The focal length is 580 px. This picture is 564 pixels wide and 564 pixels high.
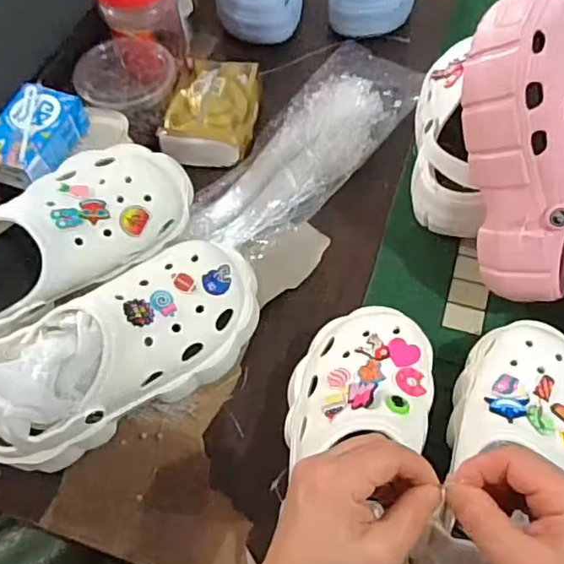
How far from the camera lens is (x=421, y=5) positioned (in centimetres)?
87.2

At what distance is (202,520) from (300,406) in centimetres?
12.9

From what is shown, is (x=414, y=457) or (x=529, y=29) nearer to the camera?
(x=414, y=457)

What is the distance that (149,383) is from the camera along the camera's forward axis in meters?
0.497

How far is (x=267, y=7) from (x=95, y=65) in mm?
233

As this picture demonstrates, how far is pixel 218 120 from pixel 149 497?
412mm

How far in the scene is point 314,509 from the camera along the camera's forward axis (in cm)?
29.8

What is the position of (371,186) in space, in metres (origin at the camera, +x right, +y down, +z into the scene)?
(0.102, -0.109, 0.670)

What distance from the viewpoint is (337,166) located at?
670 millimetres

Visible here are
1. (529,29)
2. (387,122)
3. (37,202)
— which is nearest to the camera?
(529,29)

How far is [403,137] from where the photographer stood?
693 mm

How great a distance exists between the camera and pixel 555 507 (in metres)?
0.289

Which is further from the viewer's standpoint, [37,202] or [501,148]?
[37,202]

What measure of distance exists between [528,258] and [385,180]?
218 millimetres

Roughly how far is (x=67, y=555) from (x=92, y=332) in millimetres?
300

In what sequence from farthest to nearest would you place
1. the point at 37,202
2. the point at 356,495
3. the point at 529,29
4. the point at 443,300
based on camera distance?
the point at 443,300 > the point at 37,202 > the point at 529,29 > the point at 356,495

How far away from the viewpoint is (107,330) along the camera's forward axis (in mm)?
467

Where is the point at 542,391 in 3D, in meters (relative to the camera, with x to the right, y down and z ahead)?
(0.206, 0.086, 0.449)

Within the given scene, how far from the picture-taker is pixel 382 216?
25.60 inches

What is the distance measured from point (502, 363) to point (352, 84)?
0.421m

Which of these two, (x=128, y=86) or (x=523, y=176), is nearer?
(x=523, y=176)

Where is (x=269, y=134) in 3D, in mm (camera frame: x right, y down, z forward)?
(-14, -173, 702)

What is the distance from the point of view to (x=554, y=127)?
1.519 ft
